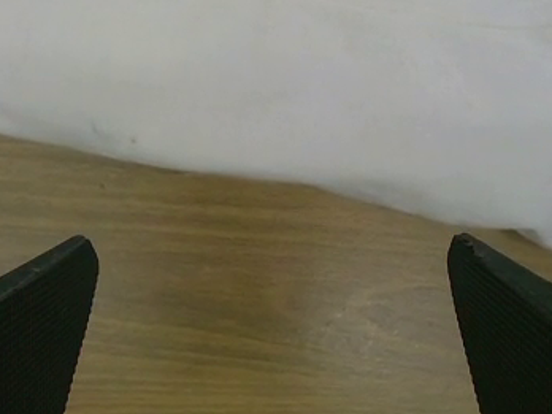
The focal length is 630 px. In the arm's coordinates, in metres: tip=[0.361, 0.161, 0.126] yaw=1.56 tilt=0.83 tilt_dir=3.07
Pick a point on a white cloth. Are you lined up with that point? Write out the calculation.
White cloth: pixel (502, 61)
Where the gripper would land if lowered vertically: (261, 203)
Offset right in the picture ≈ 0.098 m
Offset up in the picture ≈ 0.057 m
Picture right, in the arm's axes = (cos(yaw), sin(yaw)) = (cos(1.56), sin(1.56)) = (0.011, 1.000)
Picture up, in the arm's axes = (-sin(yaw), cos(yaw)) = (-1.000, 0.011)
Move = offset right × picture right + offset up × picture up = 0.098 × (0.011, 1.000) + 0.057 × (-1.000, 0.011) = (-0.056, 0.099) m
Goal = tip + move = (0.361, 0.161) + (-0.056, 0.099) = (0.305, 0.260) m
Distance to move = √((-0.056)² + 0.099²) = 0.114 m
Lined up (within 0.02 m)? 0.114 ≥ 0.02, so no
